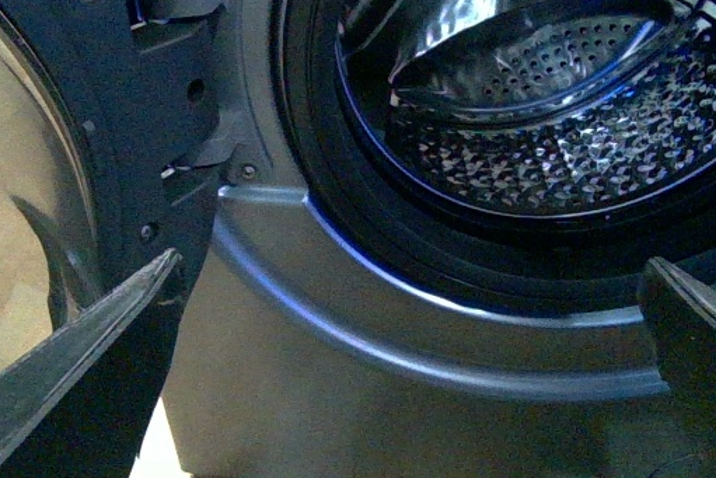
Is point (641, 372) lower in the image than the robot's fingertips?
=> Yes.
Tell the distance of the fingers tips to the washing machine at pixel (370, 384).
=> Around 37.7 cm.
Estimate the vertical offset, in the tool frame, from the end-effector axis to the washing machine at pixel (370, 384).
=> Down: 30.5 cm.
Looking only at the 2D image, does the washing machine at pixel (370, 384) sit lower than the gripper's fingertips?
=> Yes.
